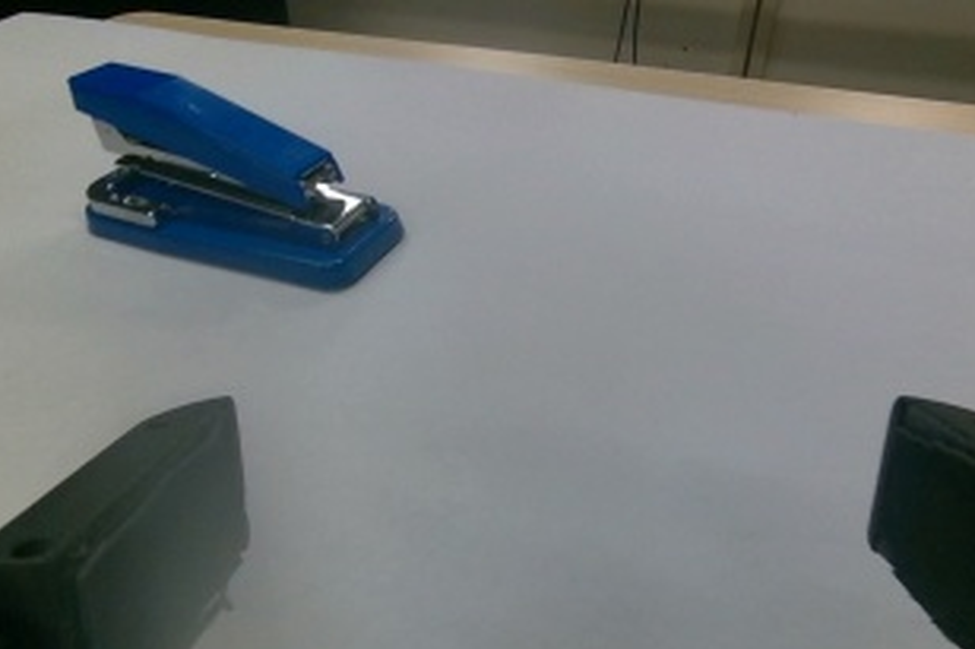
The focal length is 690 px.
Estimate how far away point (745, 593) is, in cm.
15.7
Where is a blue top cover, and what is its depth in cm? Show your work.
Pixel: (166, 112)
Edge pixels: (191, 160), (219, 96)
Size in pixels = √((219 - 191)² + (160 - 96)²) = 70 px
Actual size ≈ 2.7 cm
Distance = focal length · actual size / size in pixels = 690 · 2.7 / 70 = 26.6 cm
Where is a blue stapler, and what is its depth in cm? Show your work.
Pixel: (220, 194)
Edge pixels: (210, 260), (247, 113)
Size in pixels = √((247 - 210)² + (260 - 113)²) = 152 px
Actual size ≈ 5.6 cm
Distance = focal length · actual size / size in pixels = 690 · 5.6 / 152 = 25.4 cm
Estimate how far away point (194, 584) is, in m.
0.077
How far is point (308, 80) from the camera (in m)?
0.410
